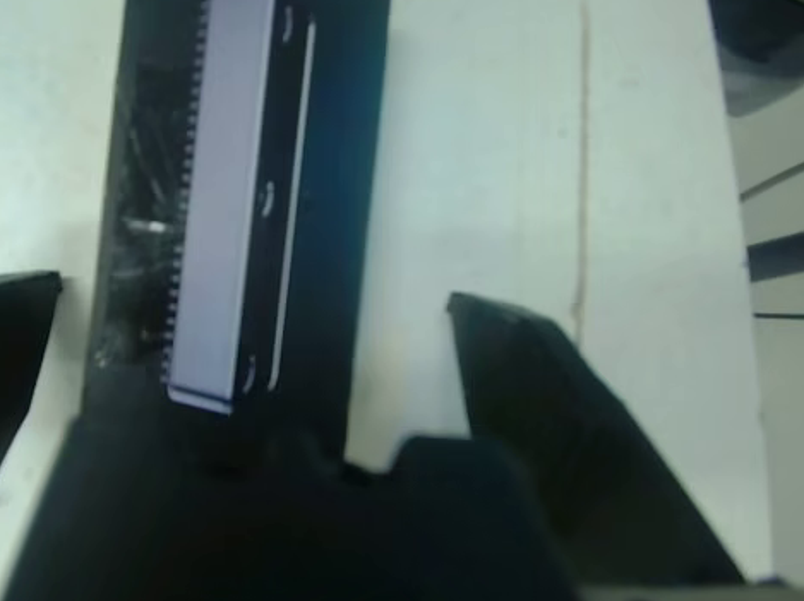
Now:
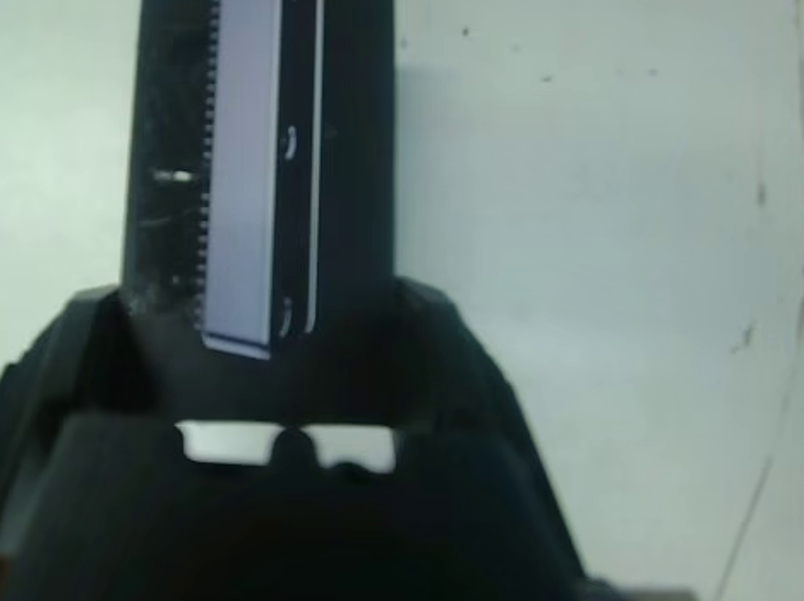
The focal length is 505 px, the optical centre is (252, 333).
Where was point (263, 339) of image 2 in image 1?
moved
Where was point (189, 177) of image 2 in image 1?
moved
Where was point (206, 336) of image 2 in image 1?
moved
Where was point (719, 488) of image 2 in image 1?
[535, 43]
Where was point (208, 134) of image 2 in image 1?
moved
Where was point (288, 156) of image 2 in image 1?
moved
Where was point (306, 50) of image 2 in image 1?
moved
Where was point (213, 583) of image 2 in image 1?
on the gripper
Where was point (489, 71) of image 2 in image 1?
out of view
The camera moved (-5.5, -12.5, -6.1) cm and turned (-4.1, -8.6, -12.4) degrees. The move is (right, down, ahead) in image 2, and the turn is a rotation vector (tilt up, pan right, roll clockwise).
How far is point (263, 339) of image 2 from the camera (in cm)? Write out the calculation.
Same point in image 1: it moved, so can't triangulate
Depth ≈ 9.5 cm
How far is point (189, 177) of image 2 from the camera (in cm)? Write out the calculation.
Same point in image 1: it moved, so can't triangulate
Depth ≈ 9.8 cm
